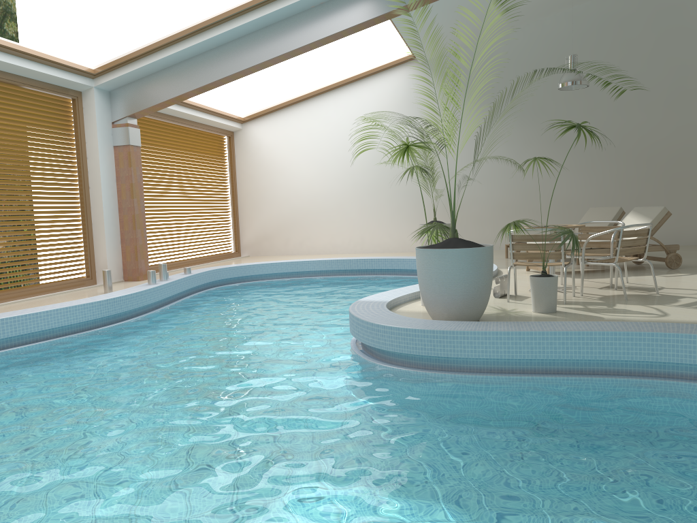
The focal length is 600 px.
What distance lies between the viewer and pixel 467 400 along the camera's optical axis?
12.7 feet

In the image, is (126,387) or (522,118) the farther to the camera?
(522,118)

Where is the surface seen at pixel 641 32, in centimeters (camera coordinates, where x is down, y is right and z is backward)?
(-457, 585, -1205)

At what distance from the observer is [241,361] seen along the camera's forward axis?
5179 millimetres

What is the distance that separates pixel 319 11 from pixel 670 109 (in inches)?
301

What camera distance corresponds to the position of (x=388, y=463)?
2.96 m

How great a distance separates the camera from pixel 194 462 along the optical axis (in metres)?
3.08

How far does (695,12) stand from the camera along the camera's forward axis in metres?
11.8

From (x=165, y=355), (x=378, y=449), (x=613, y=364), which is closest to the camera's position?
(x=378, y=449)

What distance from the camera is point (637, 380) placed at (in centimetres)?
414

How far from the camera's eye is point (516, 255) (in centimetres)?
611

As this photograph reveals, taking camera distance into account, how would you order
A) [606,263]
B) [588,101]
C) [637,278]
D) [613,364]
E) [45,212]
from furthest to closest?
[588,101] > [45,212] > [637,278] > [606,263] > [613,364]

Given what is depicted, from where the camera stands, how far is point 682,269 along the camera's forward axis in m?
8.20

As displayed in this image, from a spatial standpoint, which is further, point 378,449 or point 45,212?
point 45,212

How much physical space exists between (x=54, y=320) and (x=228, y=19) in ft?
15.7

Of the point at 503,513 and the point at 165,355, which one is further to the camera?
the point at 165,355

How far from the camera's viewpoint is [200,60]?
30.2ft

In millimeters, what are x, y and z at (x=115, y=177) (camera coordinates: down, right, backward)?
(-1358, -3765, -9749)

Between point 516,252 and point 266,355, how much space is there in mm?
2709

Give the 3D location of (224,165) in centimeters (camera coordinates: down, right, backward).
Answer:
(-231, -298, -1449)

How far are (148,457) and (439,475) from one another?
4.97ft

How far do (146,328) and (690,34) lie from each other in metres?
11.5

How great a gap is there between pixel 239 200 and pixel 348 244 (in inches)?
115
